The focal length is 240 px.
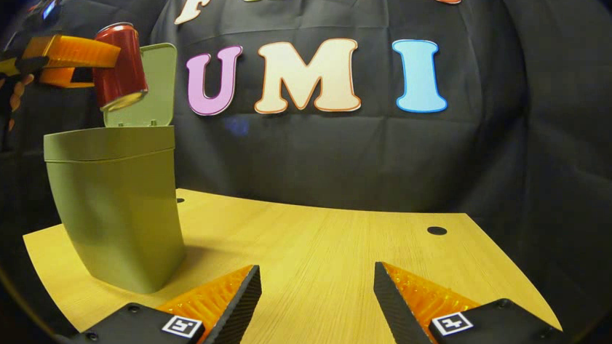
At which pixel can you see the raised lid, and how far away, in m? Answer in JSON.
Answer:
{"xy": [154, 85], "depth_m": 0.351}

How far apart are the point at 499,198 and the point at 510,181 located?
0.253ft

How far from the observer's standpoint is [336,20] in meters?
0.654

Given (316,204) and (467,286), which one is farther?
(316,204)

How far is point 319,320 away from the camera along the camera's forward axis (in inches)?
9.99

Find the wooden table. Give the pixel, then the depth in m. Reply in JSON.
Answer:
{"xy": [318, 246], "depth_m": 0.484}

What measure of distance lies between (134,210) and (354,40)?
773 mm

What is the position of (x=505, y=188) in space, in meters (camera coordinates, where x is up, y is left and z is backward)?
(-0.053, -0.667, -0.591)

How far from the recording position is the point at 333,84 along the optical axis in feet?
2.286

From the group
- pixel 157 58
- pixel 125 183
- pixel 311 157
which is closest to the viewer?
pixel 125 183

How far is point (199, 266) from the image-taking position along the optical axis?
37.2 centimetres

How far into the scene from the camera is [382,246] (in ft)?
1.555

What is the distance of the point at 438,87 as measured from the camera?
0.609 meters

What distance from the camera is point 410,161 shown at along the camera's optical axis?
673 mm

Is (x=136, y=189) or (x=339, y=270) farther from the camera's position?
(x=339, y=270)

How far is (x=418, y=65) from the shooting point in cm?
61.3

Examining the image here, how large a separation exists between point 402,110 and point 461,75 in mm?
253

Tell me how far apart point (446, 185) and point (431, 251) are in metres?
0.310

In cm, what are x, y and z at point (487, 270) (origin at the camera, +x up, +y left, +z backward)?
(-21.1, -35.2, -32.3)
